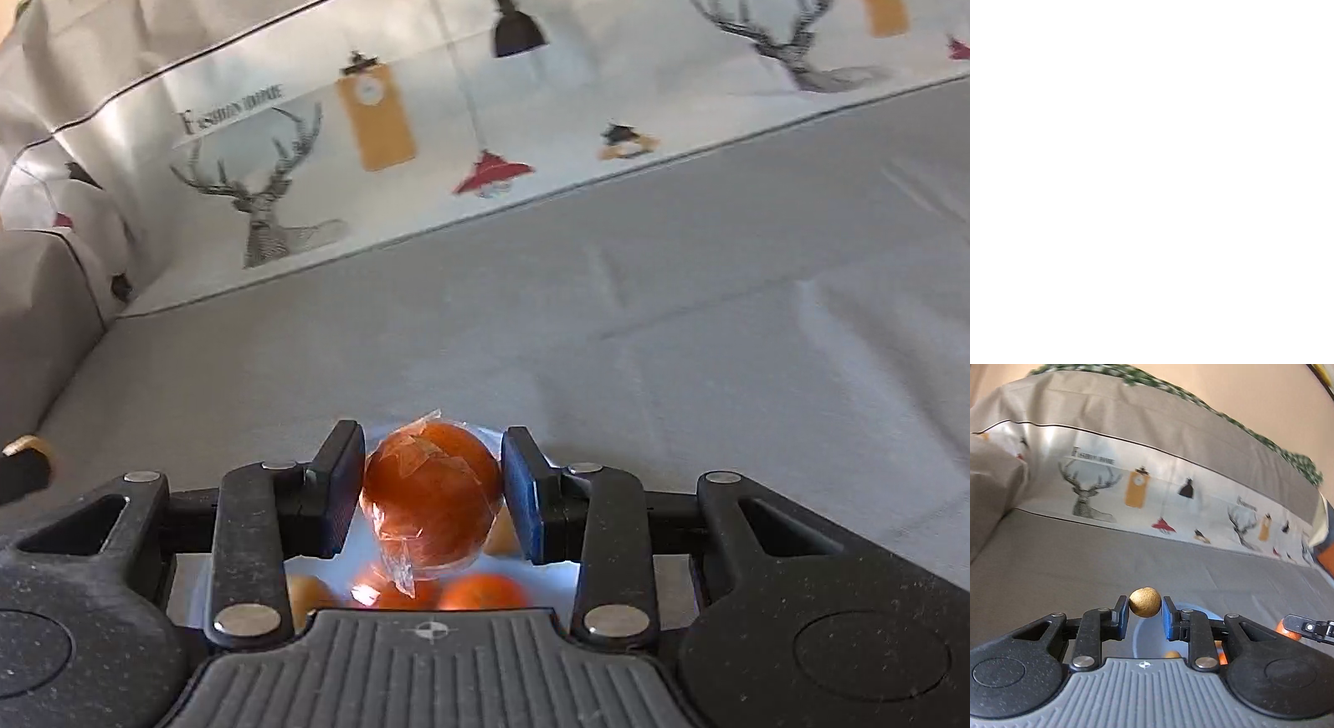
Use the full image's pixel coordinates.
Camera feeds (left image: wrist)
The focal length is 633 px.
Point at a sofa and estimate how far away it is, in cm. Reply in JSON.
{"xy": [774, 334], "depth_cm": 33.1}
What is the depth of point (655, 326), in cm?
37.6
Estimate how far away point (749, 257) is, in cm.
39.2
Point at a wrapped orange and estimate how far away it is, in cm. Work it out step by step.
Position in the image: (432, 497)
Edges: (372, 530), (497, 459)
Size in pixels = sqrt((497 - 372)**2 + (530 - 459)**2) = 144 px
Real size ~ 3.1 cm
Distance = focal length * real size / size in pixels = 633 * 3.1 / 144 = 13.6 cm
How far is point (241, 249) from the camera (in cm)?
67.2
